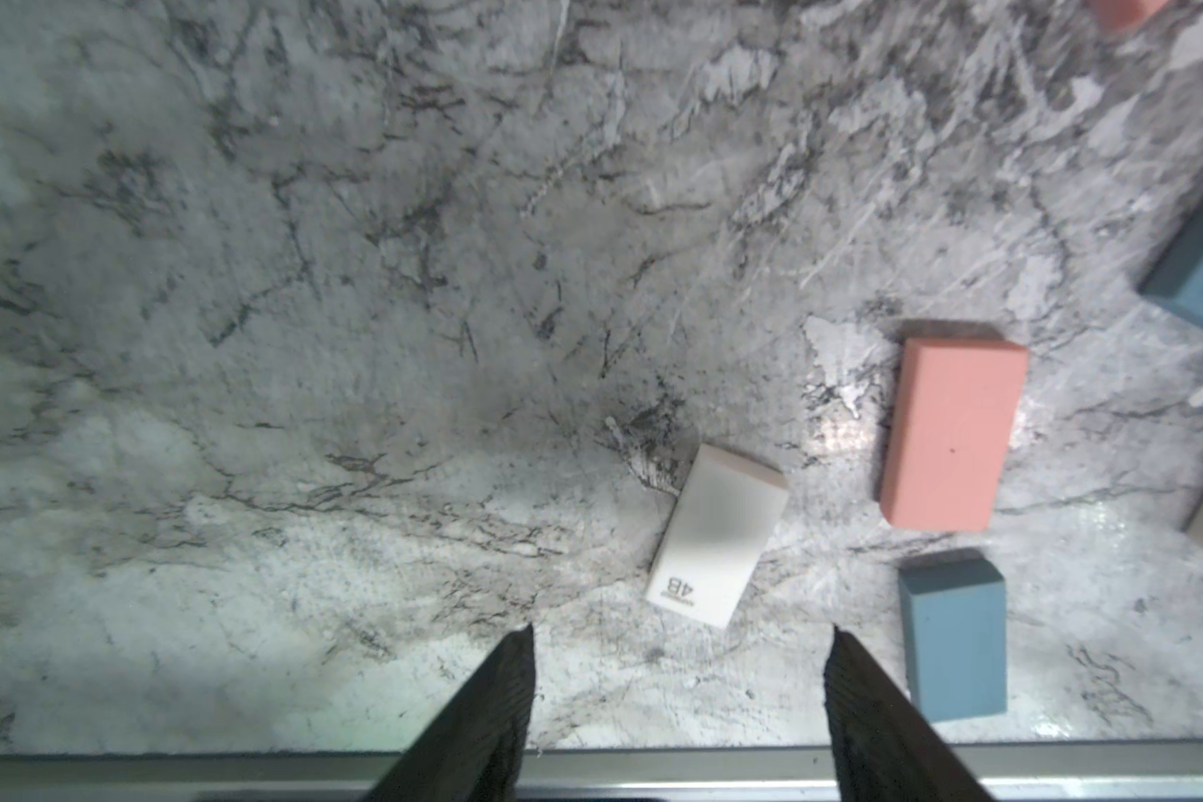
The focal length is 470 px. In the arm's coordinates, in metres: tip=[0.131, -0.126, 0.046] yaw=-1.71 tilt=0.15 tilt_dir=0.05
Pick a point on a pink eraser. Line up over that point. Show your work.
Pink eraser: pixel (948, 432)
Spot straight below the gripper: (673, 545)
Gap right in the image: about 0.065 m
Gap up in the image: about 0.033 m
Image right, in the arm's axes = (cos(yaw), sin(yaw)) = (cos(-1.71), sin(-1.71)) = (-0.139, -0.990)
Image up, in the arm's axes = (-sin(yaw), cos(yaw)) = (0.990, -0.139)
Move = gap right * image right + gap up * image up = 0.065 * (-0.139, -0.990) + 0.033 * (0.990, -0.139) = (0.024, -0.069) m
Goal = tip + move = (0.131, -0.126) + (0.024, -0.069) = (0.155, -0.195) m
Length of the move = sqrt(0.024^2 + (-0.069)^2) = 0.073 m
Lined up before moving (within 0.02 m)? 0.073 >= 0.02, so no
